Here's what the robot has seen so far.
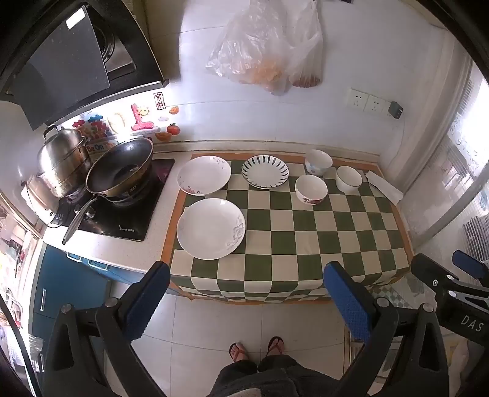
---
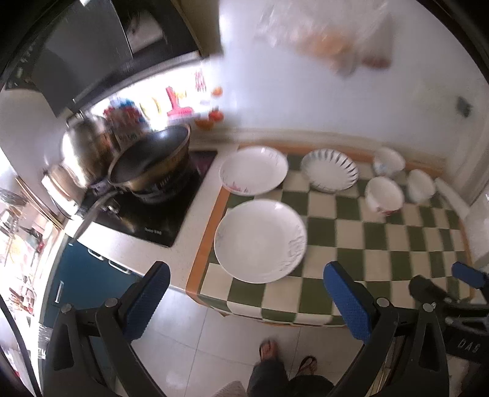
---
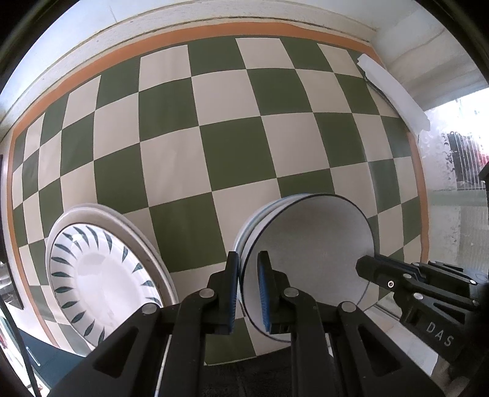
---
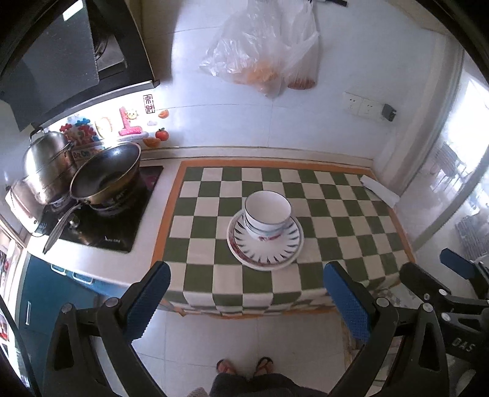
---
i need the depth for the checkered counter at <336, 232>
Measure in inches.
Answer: 21.5
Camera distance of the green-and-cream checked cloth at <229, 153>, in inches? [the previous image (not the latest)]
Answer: 8.0
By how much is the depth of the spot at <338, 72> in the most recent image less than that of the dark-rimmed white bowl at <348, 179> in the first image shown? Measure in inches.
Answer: 7.5
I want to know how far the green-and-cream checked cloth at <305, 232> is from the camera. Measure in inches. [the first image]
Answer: 22.1
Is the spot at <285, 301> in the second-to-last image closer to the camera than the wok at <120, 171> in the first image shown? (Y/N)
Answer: Y
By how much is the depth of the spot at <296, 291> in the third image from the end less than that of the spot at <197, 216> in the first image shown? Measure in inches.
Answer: 9.3
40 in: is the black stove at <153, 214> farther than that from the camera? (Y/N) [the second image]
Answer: N
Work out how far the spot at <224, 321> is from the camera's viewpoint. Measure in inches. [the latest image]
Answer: 39.8
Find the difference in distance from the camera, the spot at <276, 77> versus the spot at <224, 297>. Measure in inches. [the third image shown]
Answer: 5.2
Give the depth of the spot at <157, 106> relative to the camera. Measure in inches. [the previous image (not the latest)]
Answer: 7.4
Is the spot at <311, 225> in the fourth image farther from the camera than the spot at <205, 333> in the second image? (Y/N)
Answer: N
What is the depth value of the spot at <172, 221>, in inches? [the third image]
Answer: 7.7
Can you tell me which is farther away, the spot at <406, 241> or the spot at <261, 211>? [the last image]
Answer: spot at <406, 241>
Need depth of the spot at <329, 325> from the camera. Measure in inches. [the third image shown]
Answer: 2.4
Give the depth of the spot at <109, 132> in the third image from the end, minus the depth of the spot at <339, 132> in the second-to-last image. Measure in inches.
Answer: 12.6
